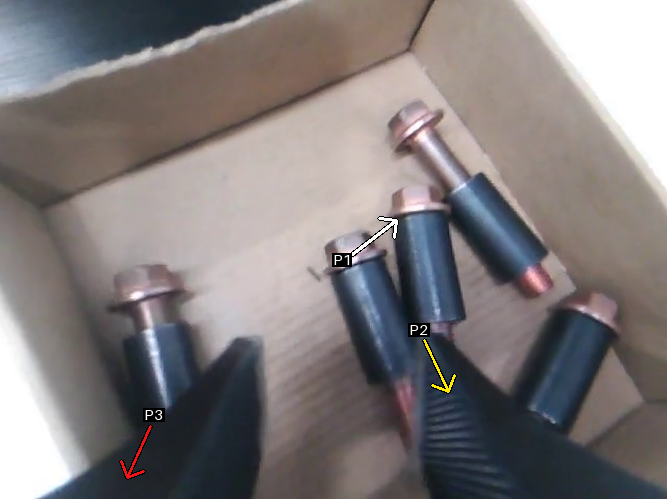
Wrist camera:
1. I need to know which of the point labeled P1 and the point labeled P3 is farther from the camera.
My answer is the point labeled P1.
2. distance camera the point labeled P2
Its depth is about 91 mm.
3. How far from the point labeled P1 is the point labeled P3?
My estimate is 111 mm.
